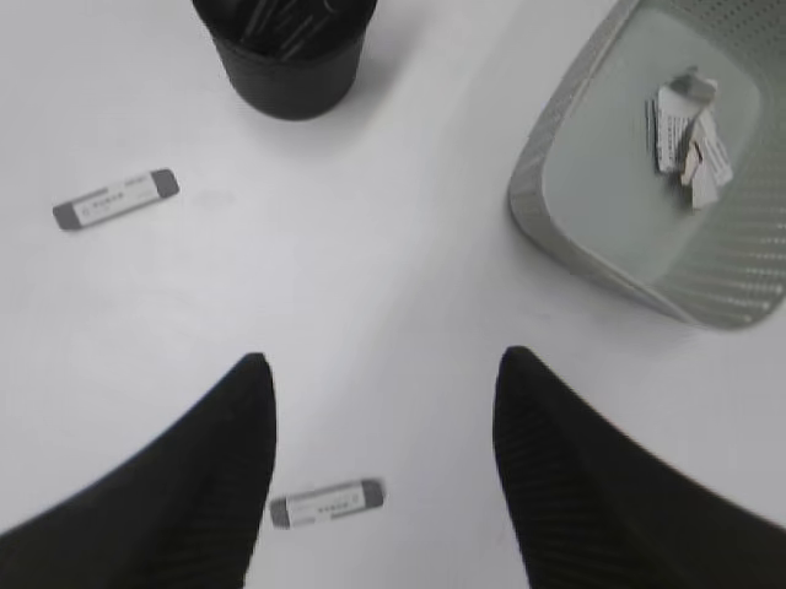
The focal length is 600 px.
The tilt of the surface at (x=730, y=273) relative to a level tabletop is 80 degrees.
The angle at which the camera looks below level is 82 degrees.
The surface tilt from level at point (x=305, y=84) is 90 degrees.
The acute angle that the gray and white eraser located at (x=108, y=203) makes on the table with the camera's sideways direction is 22 degrees.
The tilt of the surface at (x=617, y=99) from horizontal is 1 degree.
